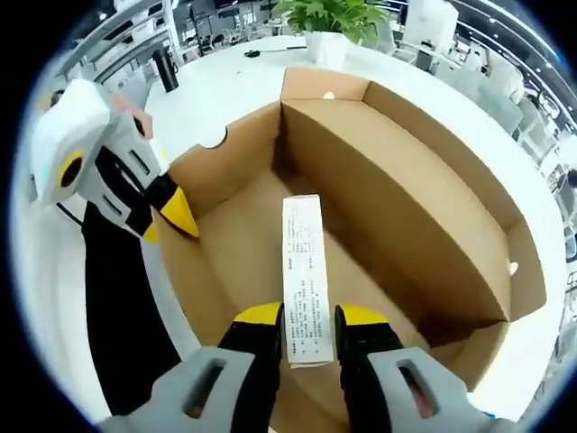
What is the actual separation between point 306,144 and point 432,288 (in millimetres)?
178

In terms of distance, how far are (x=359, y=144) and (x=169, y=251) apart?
165 mm

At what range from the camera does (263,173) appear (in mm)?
226

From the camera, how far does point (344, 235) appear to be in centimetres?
19.0

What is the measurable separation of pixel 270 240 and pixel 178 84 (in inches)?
32.61

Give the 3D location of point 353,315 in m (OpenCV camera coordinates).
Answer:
(0.028, 0.051, 0.091)

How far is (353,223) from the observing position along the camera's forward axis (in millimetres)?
187

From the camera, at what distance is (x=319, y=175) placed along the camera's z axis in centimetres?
19.1

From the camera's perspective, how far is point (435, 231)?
0.347 feet

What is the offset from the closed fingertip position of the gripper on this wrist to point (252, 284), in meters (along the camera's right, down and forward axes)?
(-0.060, 0.007, 0.045)

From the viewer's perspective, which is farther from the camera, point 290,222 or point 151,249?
point 151,249

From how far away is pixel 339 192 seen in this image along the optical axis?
17.9cm

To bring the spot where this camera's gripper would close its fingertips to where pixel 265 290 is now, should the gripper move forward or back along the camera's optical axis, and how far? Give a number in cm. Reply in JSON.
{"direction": "forward", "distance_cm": 4.2}

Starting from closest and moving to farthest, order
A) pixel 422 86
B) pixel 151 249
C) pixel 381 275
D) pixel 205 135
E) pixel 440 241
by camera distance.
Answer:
pixel 440 241 → pixel 381 275 → pixel 151 249 → pixel 205 135 → pixel 422 86

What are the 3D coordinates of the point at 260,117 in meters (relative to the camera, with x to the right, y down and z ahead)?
(-0.041, -0.100, 0.162)

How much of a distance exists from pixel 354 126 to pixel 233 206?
0.158 meters

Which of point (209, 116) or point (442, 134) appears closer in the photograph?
point (442, 134)

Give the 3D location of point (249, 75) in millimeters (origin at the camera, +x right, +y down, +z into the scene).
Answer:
(-169, -457, 451)

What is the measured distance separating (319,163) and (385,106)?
0.496 feet

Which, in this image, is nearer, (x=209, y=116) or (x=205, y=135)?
(x=205, y=135)

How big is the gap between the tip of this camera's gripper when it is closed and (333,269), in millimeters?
53

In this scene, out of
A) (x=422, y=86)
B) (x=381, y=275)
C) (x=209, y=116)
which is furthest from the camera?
(x=422, y=86)

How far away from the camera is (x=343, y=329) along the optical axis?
81 mm

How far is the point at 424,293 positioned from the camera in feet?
0.464

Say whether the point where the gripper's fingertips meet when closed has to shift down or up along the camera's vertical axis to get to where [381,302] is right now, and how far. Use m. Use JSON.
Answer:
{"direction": "down", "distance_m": 0.023}

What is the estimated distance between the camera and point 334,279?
0.172 metres

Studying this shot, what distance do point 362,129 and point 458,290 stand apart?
16.4 centimetres
